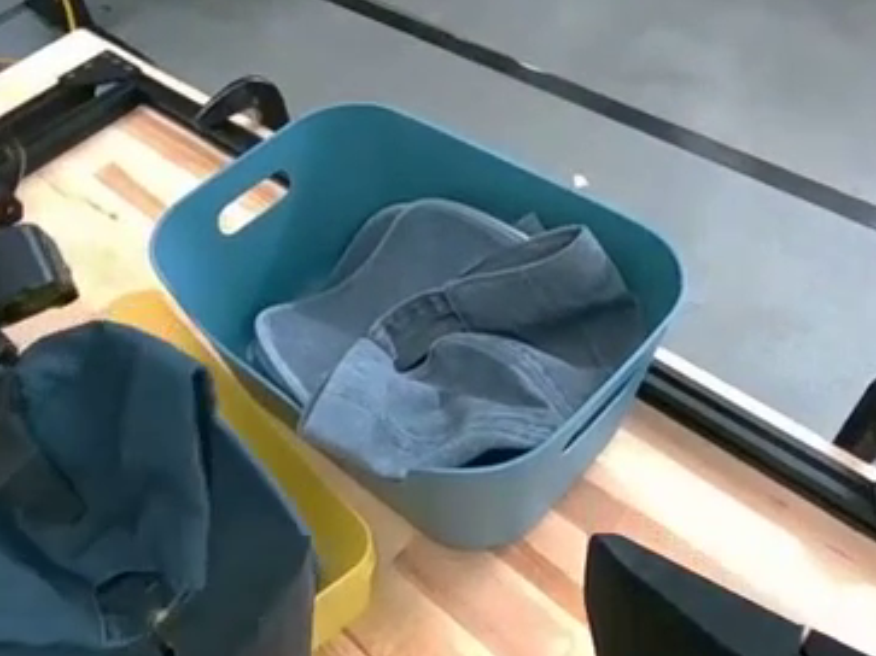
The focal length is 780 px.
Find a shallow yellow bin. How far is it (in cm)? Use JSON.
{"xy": [339, 529], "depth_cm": 41.7}
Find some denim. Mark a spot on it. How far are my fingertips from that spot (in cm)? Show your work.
Where the fingertips would meet: pixel (461, 562), depth ~ 10.9 cm
Denim: pixel (462, 336), depth ~ 44.3 cm
Ahead = object depth - fingertip depth = 44.3 - 10.9 = 33.4 cm
Right of the fingertips ~ 3.3 cm
Down from the fingertips ~ -7.1 cm
Total distance = sqrt(ahead**2 + right**2 + down**2) = sqrt(33.4**2 + 3.3**2 + (-7.1)**2) = 34.3 cm
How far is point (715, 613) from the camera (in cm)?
7.8
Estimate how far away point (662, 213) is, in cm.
183.2
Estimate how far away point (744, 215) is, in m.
1.79
